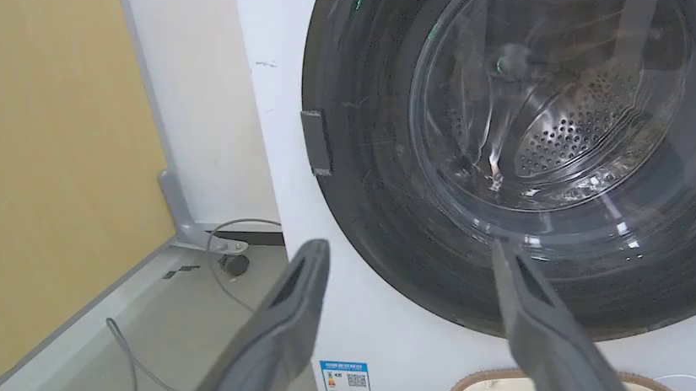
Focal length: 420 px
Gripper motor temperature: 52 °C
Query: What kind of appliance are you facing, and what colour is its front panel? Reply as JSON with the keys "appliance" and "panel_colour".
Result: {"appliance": "washing machine", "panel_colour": "white"}
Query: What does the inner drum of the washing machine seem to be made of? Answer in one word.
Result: Metal
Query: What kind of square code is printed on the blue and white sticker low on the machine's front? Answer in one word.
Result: QR
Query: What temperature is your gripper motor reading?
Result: My gripper motor is reading 52 °C.
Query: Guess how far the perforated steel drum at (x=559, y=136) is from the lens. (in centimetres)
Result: Somewhere near 42.1 cm.
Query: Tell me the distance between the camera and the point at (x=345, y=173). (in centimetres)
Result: I'd say 41.5 cm.
